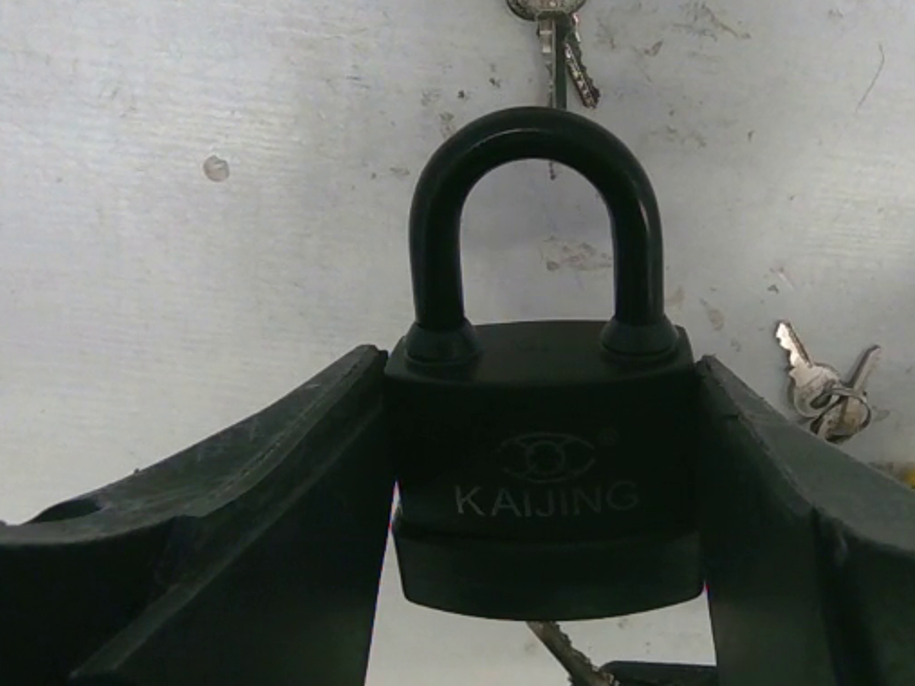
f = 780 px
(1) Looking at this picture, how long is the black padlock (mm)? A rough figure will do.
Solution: close to 86 mm
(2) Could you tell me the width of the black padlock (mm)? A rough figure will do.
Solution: Around 52 mm, I'd say.
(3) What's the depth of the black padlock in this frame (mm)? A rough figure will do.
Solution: The black padlock sits about 128 mm away.
